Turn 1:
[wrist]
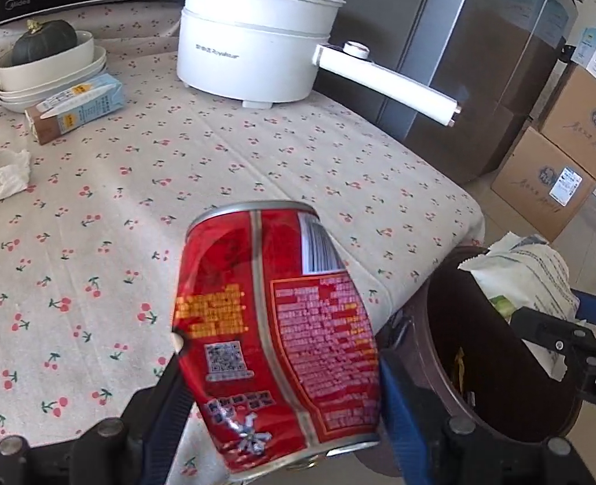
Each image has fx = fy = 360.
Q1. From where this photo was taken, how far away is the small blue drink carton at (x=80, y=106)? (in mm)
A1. Approximately 329 mm

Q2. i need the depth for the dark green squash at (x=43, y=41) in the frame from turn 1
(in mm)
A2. Approximately 318 mm

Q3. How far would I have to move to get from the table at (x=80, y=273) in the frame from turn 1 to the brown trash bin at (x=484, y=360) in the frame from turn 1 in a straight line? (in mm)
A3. Approximately 535 mm

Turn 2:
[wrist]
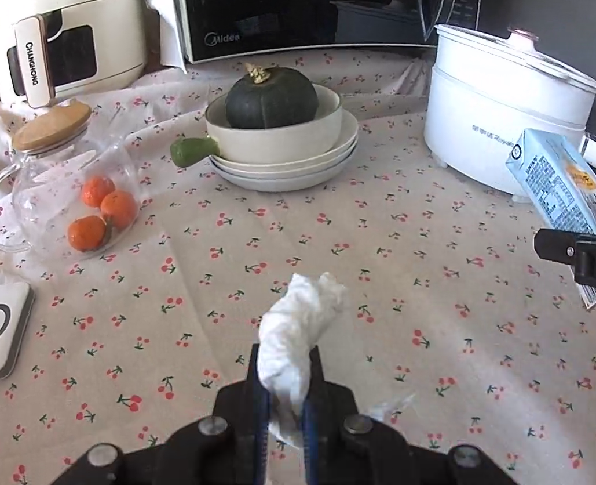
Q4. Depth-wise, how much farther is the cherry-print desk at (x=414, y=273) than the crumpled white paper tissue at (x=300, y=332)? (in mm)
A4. Approximately 176 mm

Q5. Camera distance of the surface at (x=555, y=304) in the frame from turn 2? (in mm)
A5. Approximately 257 mm

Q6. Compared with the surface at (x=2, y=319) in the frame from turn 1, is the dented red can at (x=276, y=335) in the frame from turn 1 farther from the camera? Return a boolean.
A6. False

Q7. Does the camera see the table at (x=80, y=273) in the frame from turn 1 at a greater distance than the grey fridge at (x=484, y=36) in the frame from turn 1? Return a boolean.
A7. False

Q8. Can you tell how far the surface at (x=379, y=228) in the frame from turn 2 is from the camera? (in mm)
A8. Approximately 325 mm

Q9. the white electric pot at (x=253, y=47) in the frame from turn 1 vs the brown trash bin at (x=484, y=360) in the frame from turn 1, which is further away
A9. The brown trash bin

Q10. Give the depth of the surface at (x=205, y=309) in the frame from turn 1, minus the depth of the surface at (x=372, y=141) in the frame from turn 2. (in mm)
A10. -367 mm

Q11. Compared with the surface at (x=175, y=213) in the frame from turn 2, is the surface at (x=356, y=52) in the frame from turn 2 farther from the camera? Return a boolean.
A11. True

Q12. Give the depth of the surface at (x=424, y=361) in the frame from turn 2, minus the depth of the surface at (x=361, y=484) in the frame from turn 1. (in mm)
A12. -208 mm

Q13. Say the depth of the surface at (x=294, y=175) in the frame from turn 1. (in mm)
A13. Approximately 366 mm

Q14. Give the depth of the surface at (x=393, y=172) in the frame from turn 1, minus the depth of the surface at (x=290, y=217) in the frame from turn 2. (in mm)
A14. 86 mm

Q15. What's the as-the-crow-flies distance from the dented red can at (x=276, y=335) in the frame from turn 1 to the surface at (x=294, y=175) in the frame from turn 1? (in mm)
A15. Approximately 286 mm

